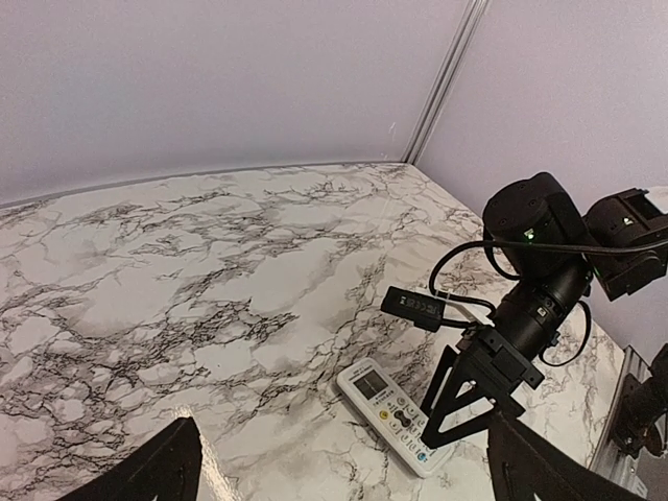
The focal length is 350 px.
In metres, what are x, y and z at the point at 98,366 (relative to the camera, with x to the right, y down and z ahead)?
(-0.223, 0.100, 0.262)

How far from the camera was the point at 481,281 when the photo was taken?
1.863 feet

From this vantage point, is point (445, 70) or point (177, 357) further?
point (445, 70)

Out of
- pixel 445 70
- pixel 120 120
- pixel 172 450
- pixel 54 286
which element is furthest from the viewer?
pixel 445 70

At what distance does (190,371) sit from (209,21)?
474mm

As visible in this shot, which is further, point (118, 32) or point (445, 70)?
point (445, 70)

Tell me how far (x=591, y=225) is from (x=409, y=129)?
2.253ft

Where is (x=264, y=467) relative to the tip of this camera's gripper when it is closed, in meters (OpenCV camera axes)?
(-0.064, 0.120, 0.159)

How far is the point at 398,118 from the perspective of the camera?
80.8 cm

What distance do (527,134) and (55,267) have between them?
2.901 ft

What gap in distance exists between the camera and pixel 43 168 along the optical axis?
0.390 meters

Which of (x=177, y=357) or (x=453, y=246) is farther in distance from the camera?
(x=453, y=246)

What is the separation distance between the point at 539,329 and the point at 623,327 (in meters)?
0.567

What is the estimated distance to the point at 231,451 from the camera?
0.830ft

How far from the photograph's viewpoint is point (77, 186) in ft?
1.464

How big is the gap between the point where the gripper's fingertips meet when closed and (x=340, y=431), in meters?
0.232

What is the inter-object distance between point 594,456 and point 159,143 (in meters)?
0.798

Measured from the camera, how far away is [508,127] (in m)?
0.716

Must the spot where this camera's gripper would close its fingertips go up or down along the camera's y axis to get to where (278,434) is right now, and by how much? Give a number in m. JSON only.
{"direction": "down", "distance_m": 0.101}

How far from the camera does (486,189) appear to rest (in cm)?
79.7

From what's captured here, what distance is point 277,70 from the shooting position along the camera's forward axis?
54.4 centimetres

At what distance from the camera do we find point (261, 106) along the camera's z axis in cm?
57.6

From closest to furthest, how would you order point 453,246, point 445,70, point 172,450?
1. point 172,450
2. point 453,246
3. point 445,70

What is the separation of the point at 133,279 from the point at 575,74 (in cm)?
86.1

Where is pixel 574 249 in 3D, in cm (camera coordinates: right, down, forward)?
(17.7, -0.6, 22.6)

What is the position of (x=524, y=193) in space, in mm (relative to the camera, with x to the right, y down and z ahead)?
(142, -50, 245)

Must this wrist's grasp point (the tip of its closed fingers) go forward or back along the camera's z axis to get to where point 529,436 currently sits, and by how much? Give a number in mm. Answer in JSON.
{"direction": "back", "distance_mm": 20}
